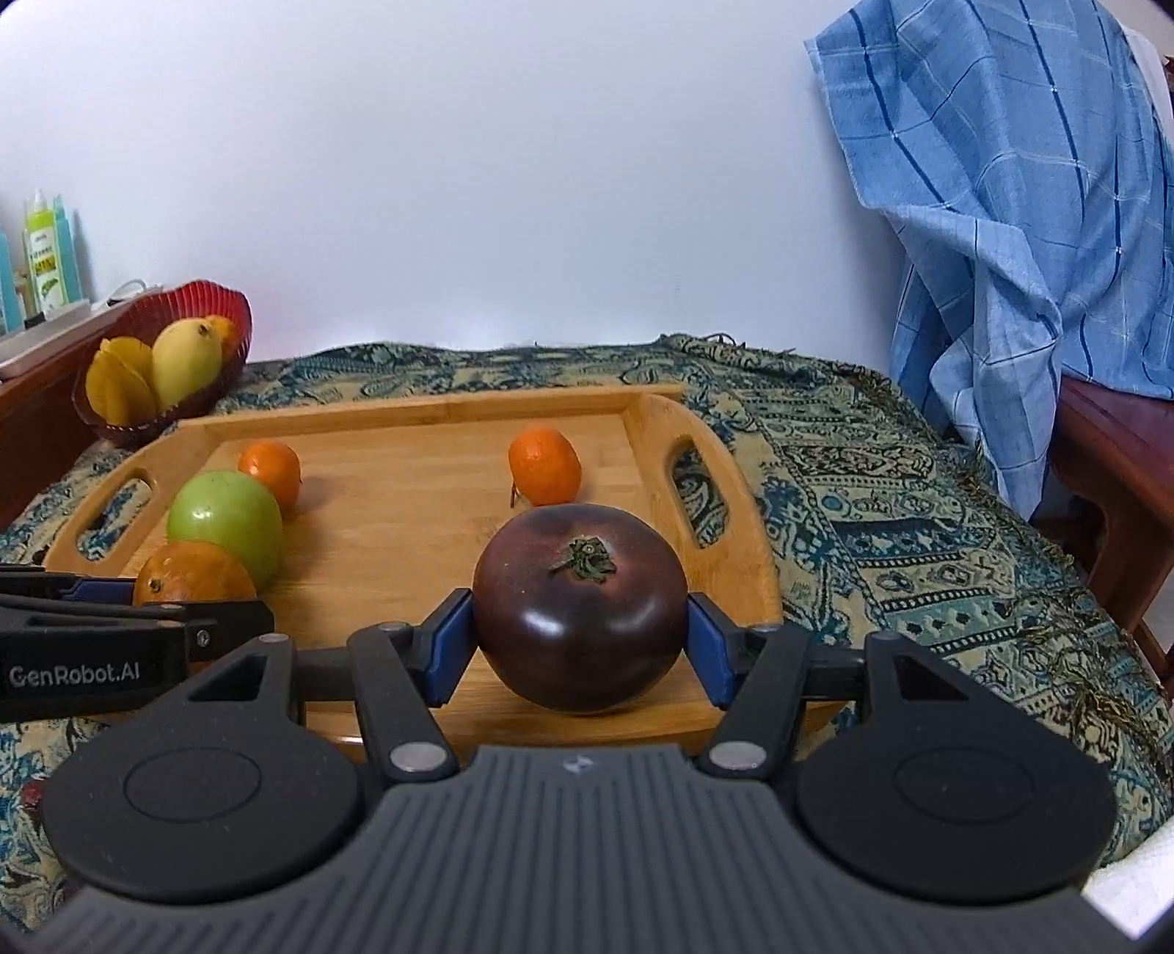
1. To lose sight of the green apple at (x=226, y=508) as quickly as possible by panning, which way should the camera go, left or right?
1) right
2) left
1)
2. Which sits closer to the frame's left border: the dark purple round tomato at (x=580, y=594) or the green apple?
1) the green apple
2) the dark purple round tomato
1)
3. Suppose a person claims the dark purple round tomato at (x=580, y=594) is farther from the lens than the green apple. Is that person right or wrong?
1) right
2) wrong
2)
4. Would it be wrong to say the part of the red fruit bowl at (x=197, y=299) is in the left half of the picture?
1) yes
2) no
2)
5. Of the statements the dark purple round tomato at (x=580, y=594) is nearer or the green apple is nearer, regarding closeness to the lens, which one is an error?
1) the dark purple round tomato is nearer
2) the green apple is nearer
2)
